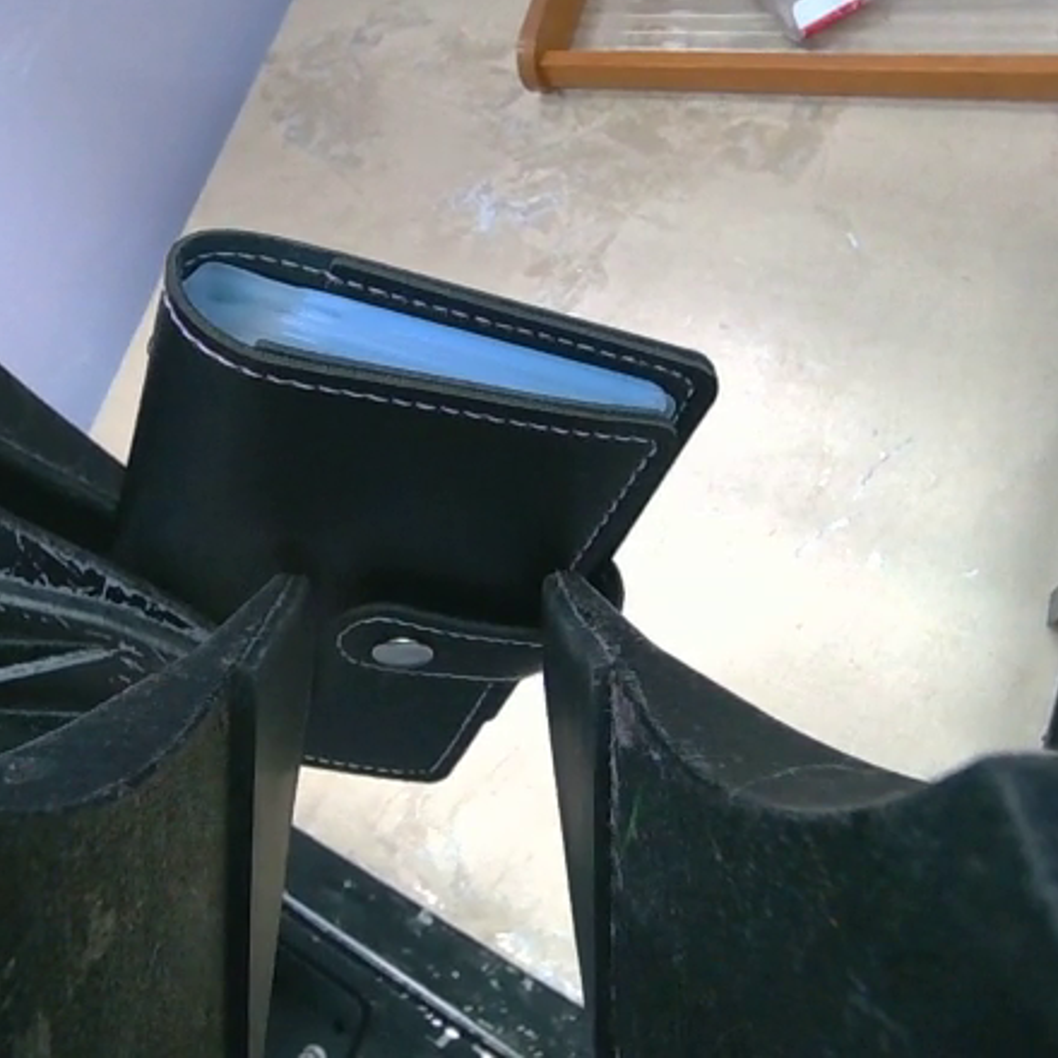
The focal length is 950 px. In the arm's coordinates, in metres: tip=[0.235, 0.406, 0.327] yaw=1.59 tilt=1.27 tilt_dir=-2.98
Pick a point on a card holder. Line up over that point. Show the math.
Card holder: pixel (414, 443)
Going straight down, the gripper lands at: (427, 593)
Gap right in the image ≈ 0.013 m
Gap up in the image ≈ 0.013 m
Image right, in the arm's axes = (cos(yaw), sin(yaw)) = (cos(1.59), sin(1.59)) = (-0.019, 1.000)
Image up, in the arm's axes = (-sin(yaw), cos(yaw)) = (-1.000, -0.019)
Move = gap right * image right + gap up * image up = 0.013 * (-0.019, 1.000) + 0.013 * (-1.000, -0.019) = (-0.013, 0.013) m
New position = tip + move = (0.235, 0.406) + (-0.013, 0.013) = (0.222, 0.419) m
Distance to move = sqrt((-0.013)^2 + 0.013^2) = 0.018 m
Lined up before moving (within 0.02 m)? 0.018 < 0.02, so yes
